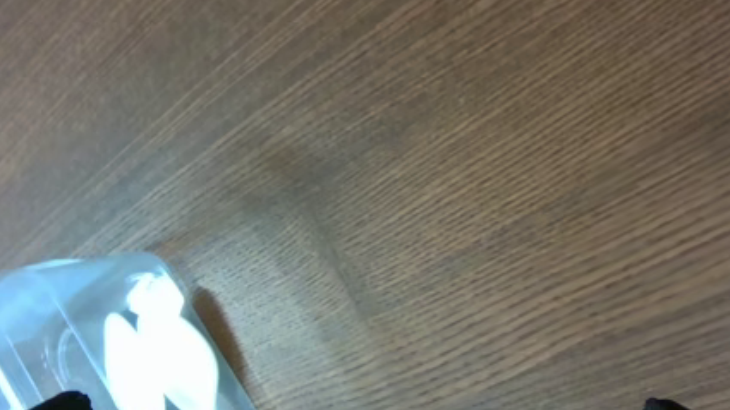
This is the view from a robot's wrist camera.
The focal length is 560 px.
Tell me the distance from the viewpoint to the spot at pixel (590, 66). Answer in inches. ~7.4 inches
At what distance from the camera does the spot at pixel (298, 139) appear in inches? ~9.2 inches
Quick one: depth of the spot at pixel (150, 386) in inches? ~10.4 inches
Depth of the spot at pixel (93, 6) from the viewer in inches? ~10.6 inches
